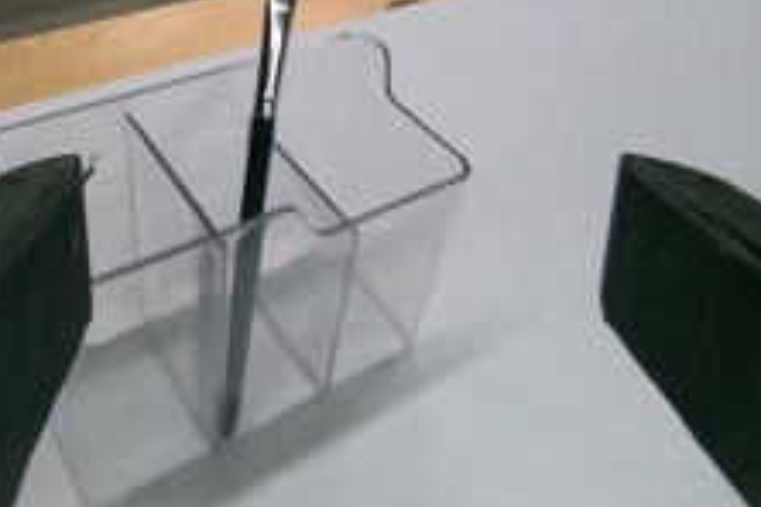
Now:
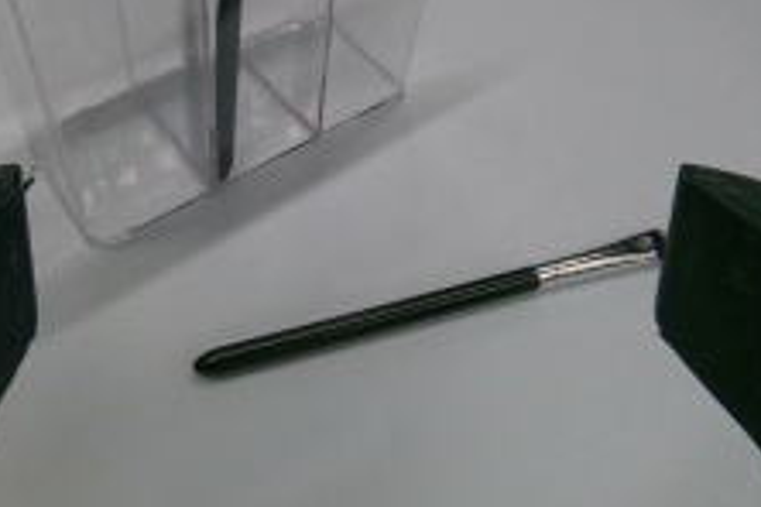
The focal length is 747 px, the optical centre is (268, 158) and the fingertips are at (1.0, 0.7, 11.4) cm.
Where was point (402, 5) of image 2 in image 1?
[418, 247]
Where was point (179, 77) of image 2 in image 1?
[191, 315]
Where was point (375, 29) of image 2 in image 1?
[390, 273]
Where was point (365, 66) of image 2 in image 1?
[376, 315]
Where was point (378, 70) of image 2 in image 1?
[389, 320]
